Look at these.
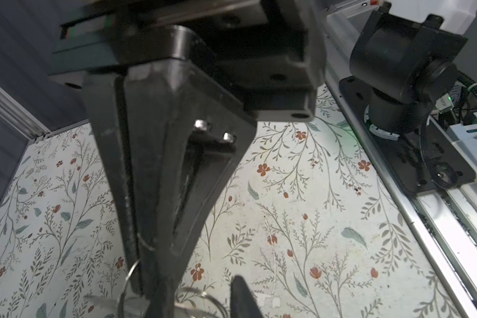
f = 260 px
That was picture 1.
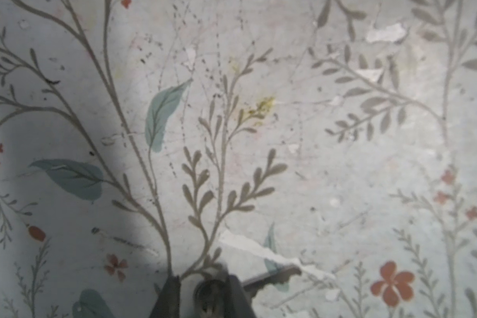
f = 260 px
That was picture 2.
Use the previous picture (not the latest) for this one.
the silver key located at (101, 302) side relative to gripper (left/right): left
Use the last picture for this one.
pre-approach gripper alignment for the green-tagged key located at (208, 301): right 0.4 cm / down 0.9 cm
